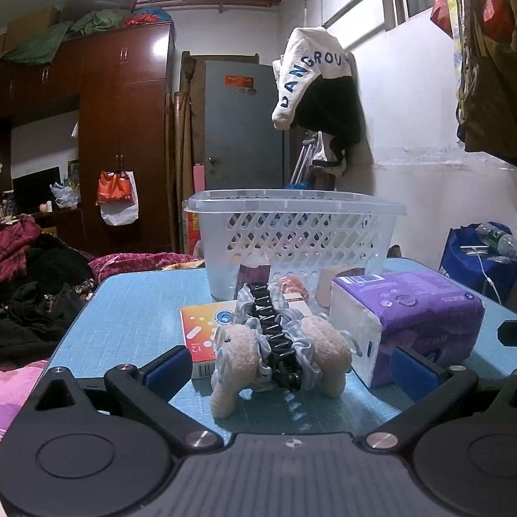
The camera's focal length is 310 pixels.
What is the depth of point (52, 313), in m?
0.830
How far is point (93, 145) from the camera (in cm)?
190.1
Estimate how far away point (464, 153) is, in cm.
82.9
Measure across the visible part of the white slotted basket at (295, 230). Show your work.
True size ≈ 23.8 cm
Opposite edges: (205, 245), (389, 242)
Size in the image = √((389 - 205)² + (245 - 242)²) = 184 px
